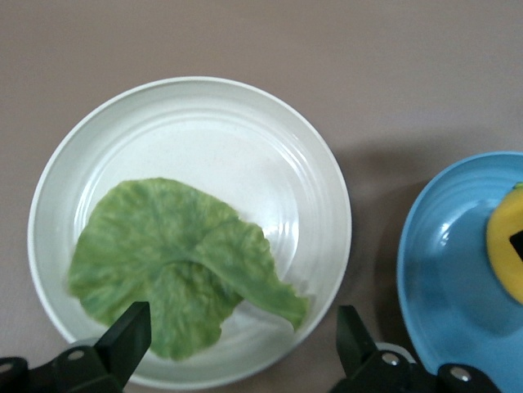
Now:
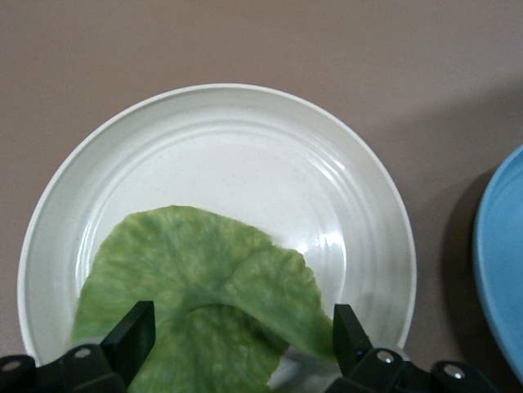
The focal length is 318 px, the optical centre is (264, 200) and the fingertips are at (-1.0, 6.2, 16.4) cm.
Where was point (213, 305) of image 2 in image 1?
[184, 262]
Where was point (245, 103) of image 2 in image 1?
[231, 96]
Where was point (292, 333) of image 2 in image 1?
[246, 289]
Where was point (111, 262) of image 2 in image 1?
[105, 218]
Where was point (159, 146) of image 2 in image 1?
[154, 124]
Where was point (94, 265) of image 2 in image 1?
[90, 219]
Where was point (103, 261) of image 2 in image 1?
[98, 217]
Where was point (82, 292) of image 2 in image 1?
[79, 240]
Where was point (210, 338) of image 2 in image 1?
[179, 287]
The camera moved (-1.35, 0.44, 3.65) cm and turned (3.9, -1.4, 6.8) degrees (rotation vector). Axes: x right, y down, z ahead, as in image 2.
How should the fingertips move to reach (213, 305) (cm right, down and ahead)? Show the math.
Same point in image 1: (184, 262)
Lens distortion: small, but the shift is too small to rely on once the turn is undone
Depth ≈ 16.6 cm
Right of the camera = (x - centre x) × depth / focal length = (213 - 264) × 16.6 / 318 = -2.7 cm
Down from the camera = (y - centre y) × depth / focal length = (305 - 200) × 16.6 / 318 = 5.5 cm
From the fingertips = (right, down, depth) - fingertips = (-2.7, 5.5, 16.6) - (-1.0, 6.2, 16.4) = (-1.7, -0.7, 0.2) cm
Would closing now pinch that exact spot? yes
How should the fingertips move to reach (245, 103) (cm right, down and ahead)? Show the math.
Same point in image 1: (231, 96)
Lens distortion: small
Corrected for the turn = (231, 96) rotated by (-3.9, 1.4, -6.8) degrees = (229, 124)
Shift in y = 124 - 103 = 21 px
Pixels from centre = 124 - 200 = -76 px
Depth = (focal length × move down - pixels from centre × move ahead) / shift = (318 × 0.44 - (-76) × 3.65) / 21 = (139.92 - (-277.4)) / 21 = 417.32 / 21 = 19.9 cm
Right of the camera = (x - centre x) × depth / focal length = (245 - 264) × 19.9 / 318 = -1.2 cm
Down from the camera = (y - centre y) × depth / focal length = (103 - 200) × 19.9 / 318 = -6.1 cm
From the fingertips = (right, down, depth) - fingertips = (-1.2, -6.1, 19.9) - (-1.0, 6.2, 16.4) = (-0.2, -12.3, 3.5) cm
Would closing now pinch that exact spot? no
